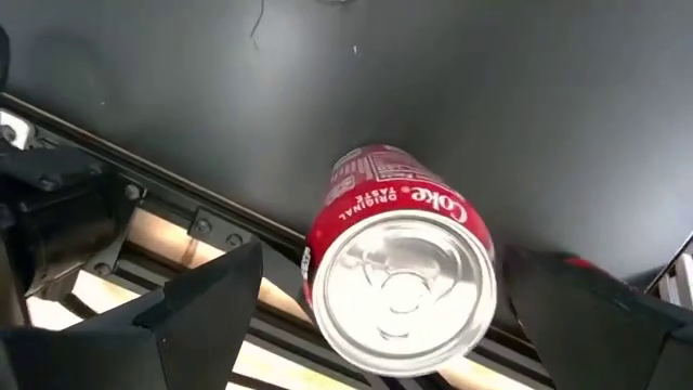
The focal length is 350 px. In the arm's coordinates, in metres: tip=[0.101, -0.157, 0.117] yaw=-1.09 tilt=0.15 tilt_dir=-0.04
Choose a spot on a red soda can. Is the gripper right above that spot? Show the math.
Red soda can: at (400, 270)
Spot straight below the gripper: (382, 259)
Error right in the picture ≈ 0.004 m
Error up in the picture ≈ 0.000 m
Picture right, in the arm's axes = (cos(yaw), sin(yaw)) = (cos(-1.09), sin(-1.09)) = (0.462, -0.887)
Picture up, in the arm's axes = (-sin(yaw), cos(yaw)) = (0.887, 0.462)
Move = error right × picture right + error up × picture up = 0.004 × (0.462, -0.887) + 0.000 × (0.887, 0.462) = (0.002, -0.004) m
Target = tip + move = (0.101, -0.157) + (0.002, -0.004) = (0.103, -0.161) m
Length of the move = √(0.002² + (-0.004)²) = 0.004 m
Lined up (within 0.02 m)? 0.004 < 0.02, so yes
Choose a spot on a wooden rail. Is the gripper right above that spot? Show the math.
Wooden rail: at (162, 234)
Spot straight below the gripper: (382, 259)
Error right in the picture ≈ -0.123 m
Error up in the picture ≈ -0.027 m, after correcting for the viewing angle (in raw pixels, the point is above the landing spot)
Picture right, in the arm's axes = (cos(yaw), sin(yaw)) = (cos(-1.09), sin(-1.09)) = (0.462, -0.887)
Picture up, in the arm's axes = (-sin(yaw), cos(yaw)) = (0.887, 0.462)
Move = error right × picture right + error up × picture up = -0.123 × (0.462, -0.887) + (-0.027) × (0.887, 0.462) = (-0.081, 0.097) m
Target = tip + move = (0.101, -0.157) + (-0.081, 0.097) = (0.020, -0.060) m
Length of the move = √((-0.081)² + 0.097²) = 0.126 m
Lined up (within 0.02 m)? 0.126 ≥ 0.02, so no
